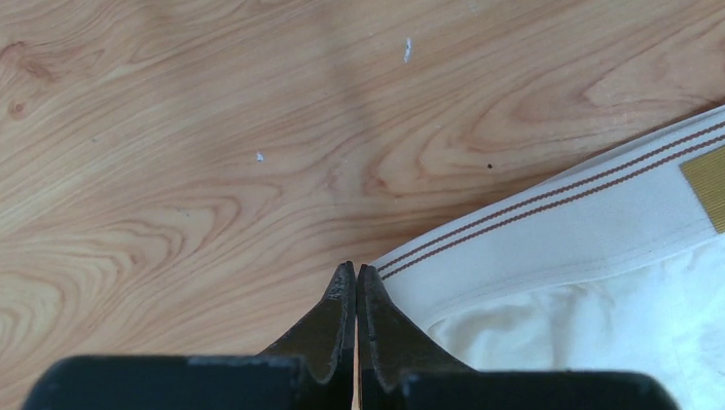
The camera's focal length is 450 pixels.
camera-to-spot at pixel (295,285) distance (mm): 176
camera range to the spot at pixel (16,58) (mm): 171
the spot at pixel (49,65) camera depth (mm): 169
